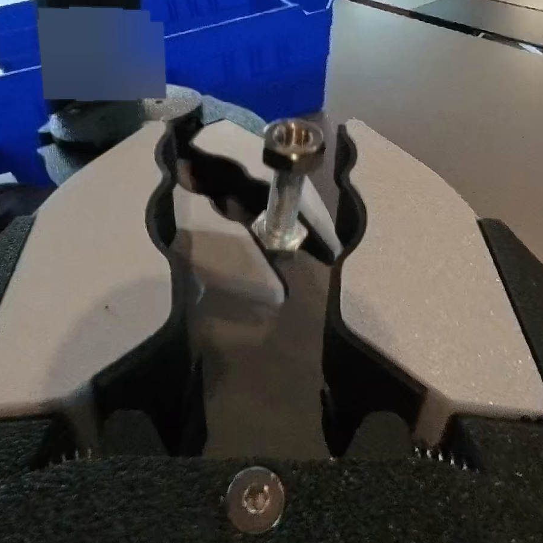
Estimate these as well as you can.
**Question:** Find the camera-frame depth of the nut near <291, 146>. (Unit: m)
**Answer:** 0.131

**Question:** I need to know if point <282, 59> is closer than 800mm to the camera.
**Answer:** Yes.

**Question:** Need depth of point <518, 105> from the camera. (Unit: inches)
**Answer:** 15.5

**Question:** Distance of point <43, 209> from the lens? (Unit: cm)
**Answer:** 9.1

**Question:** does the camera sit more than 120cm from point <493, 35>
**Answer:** No.

